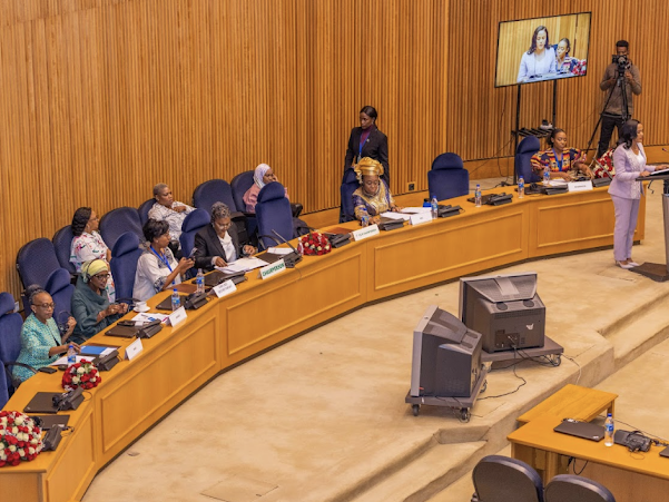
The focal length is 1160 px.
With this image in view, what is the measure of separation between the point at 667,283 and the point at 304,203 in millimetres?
3957

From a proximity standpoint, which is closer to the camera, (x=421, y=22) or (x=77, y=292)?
(x=77, y=292)

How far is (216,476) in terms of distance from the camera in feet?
23.6

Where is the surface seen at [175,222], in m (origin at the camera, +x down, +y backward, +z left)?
(-0.27, -10.66, 1.46)

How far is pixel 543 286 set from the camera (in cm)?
1085

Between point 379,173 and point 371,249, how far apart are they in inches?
27.9

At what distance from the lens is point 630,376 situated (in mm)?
9424

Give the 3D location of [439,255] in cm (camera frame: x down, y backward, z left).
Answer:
(4, -1083, -98)

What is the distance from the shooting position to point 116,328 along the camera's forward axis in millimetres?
7811

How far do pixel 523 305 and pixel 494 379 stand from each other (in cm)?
60

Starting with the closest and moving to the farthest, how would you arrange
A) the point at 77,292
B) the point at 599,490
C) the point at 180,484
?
the point at 599,490
the point at 180,484
the point at 77,292

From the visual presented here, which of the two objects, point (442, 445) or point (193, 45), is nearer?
point (442, 445)

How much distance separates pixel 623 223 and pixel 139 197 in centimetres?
458

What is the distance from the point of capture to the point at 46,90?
9504 mm

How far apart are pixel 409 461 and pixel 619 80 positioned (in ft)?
26.4

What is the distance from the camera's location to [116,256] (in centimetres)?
927

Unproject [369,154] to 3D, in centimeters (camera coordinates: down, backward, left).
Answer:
(-98, -1173, -35)

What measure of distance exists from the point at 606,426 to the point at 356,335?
10.7 ft

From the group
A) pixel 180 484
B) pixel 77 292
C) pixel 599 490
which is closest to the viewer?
pixel 599 490

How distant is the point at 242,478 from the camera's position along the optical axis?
7.17 m

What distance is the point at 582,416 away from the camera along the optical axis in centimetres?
772

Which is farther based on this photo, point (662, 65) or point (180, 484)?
point (662, 65)

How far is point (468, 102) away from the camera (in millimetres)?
14554
